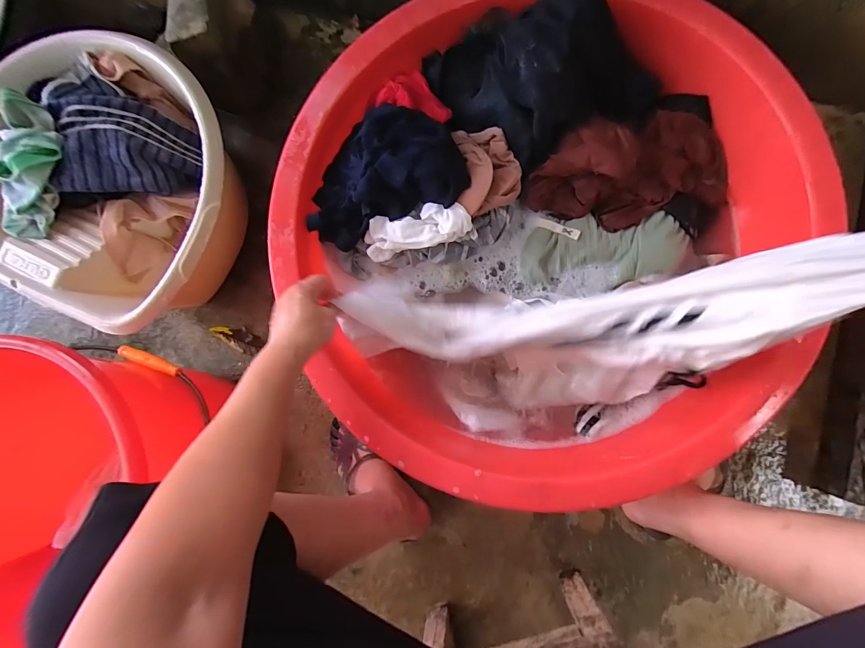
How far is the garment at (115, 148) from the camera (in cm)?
58.5
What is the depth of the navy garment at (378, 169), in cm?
50.8
